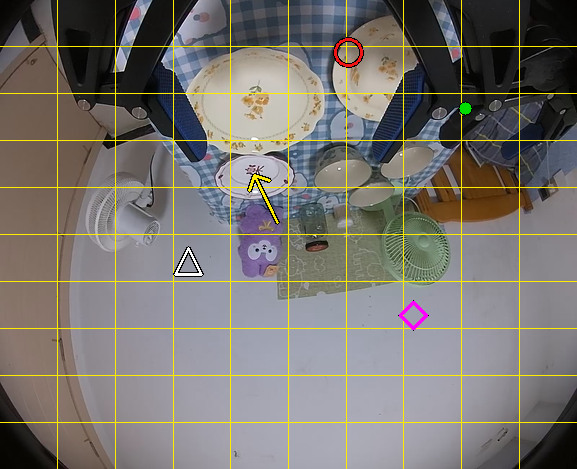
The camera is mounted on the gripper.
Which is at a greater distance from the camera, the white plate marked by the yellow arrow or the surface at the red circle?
The white plate marked by the yellow arrow.

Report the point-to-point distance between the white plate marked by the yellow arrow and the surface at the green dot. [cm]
Approx. 47.2 centimetres.

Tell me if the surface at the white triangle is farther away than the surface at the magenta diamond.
Yes.

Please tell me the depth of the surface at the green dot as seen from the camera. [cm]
Approx. 8.6 centimetres.

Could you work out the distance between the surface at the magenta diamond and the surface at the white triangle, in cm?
Approx. 82.8 centimetres.

